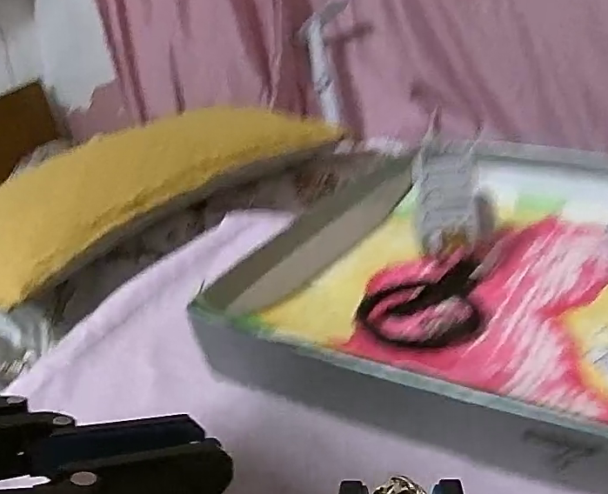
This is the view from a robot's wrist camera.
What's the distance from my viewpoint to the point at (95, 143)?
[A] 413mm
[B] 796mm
[B] 796mm
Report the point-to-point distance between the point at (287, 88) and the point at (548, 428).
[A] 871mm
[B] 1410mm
[B] 1410mm
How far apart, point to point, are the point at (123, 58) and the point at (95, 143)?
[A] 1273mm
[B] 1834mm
[A] 1273mm
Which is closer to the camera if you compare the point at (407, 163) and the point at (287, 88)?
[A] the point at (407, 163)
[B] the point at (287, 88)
[A] the point at (407, 163)
